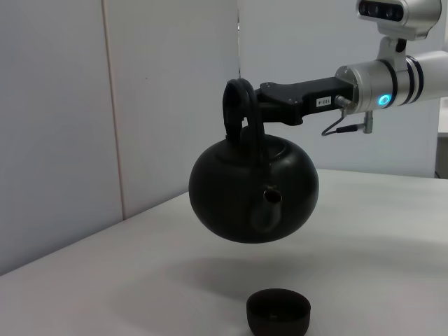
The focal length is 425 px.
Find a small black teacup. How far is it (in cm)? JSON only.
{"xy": [278, 312], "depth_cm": 36.1}
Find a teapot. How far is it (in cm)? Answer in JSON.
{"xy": [254, 187], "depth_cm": 34.3}
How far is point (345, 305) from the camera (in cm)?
38.1
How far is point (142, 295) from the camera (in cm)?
41.6
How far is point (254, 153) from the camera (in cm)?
34.7
